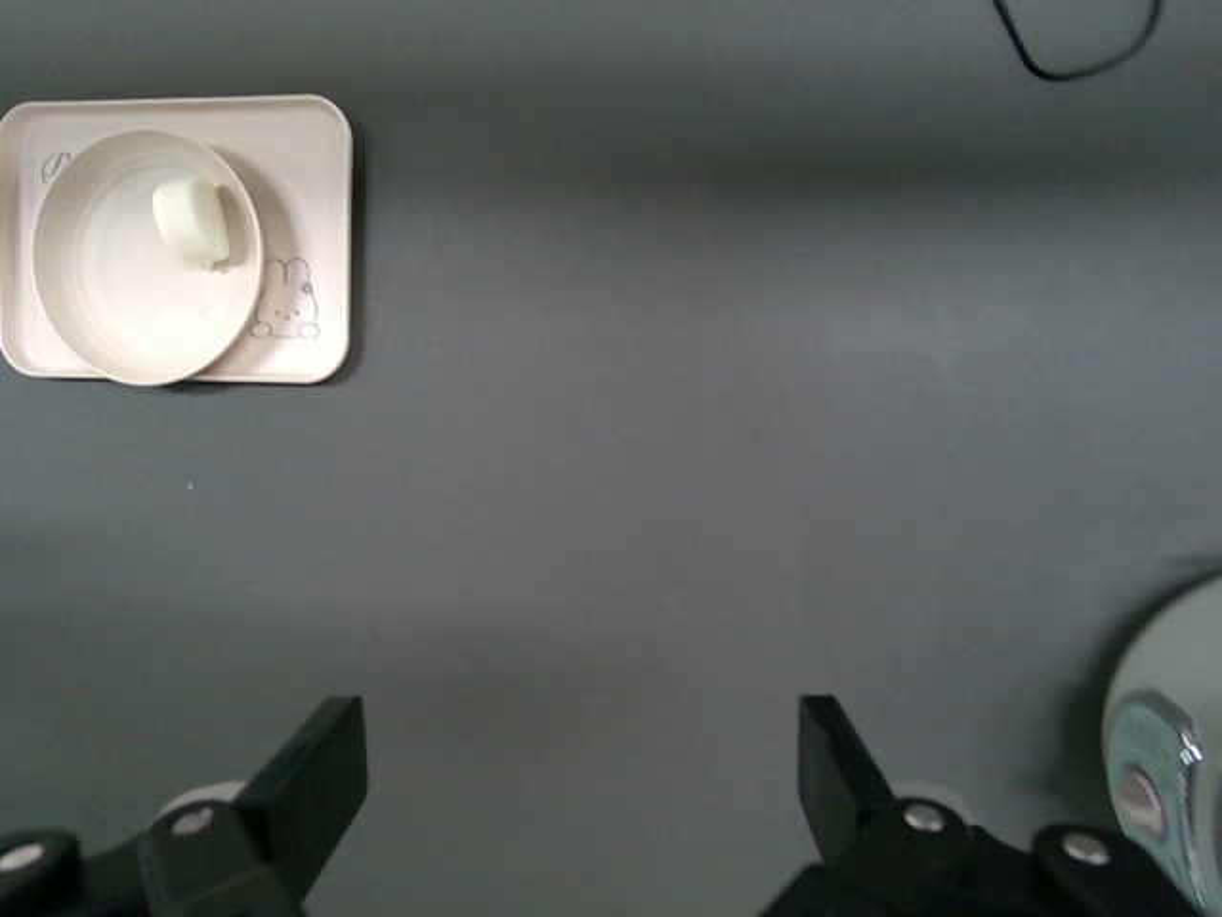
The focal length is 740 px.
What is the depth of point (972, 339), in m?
0.518
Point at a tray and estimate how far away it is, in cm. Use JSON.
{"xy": [316, 172], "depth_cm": 57.6}
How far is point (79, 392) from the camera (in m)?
0.615
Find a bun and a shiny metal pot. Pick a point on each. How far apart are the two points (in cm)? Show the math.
Bun: pixel (195, 222), depth ~ 55.1 cm
Shiny metal pot: pixel (1169, 767), depth ~ 42.0 cm
Offset across the image ~ 72.6 cm
Depth offset = 55.1 - 42.0 = 13.1 cm
Distance = sqrt(offset across the image**2 + depth offset**2) = sqrt(72.6**2 + 13.1**2) = 73.8 cm
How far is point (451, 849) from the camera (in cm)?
59.0
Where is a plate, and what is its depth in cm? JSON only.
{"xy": [96, 297], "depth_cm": 60.7}
